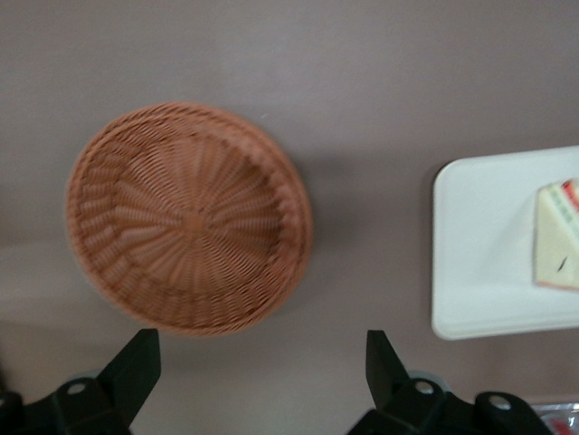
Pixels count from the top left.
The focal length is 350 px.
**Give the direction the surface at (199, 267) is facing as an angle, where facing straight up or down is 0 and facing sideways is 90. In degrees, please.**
2

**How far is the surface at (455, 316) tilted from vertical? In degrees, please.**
89

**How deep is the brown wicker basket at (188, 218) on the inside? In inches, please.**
2

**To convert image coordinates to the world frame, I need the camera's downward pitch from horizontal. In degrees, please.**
73

